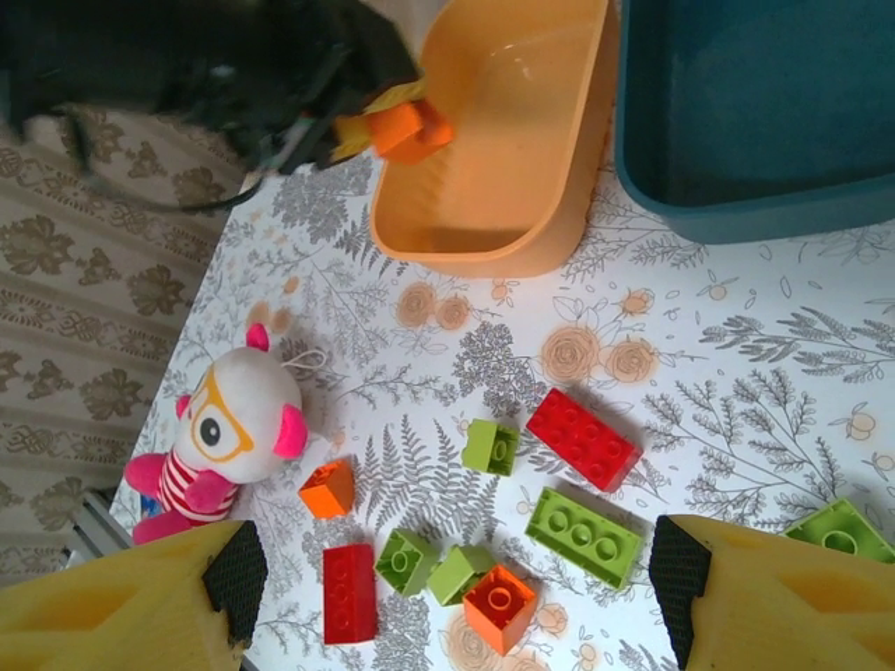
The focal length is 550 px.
In the real world, how long is the small green brick seen at (464, 566), in centimeters? Leave out the unit. 4.0
the depth at the light green lego seen at (492, 443), in centimeters? Leave out the unit. 34.3
Tell me if the small green brick seen at (464, 566) would slide into a 4 centimeters opening without touching the sides. Yes or no? yes
How distant is the orange tub seen at (520, 70) from the light green lego seen at (492, 443), in centimeters? Leave out the unit. 31.9
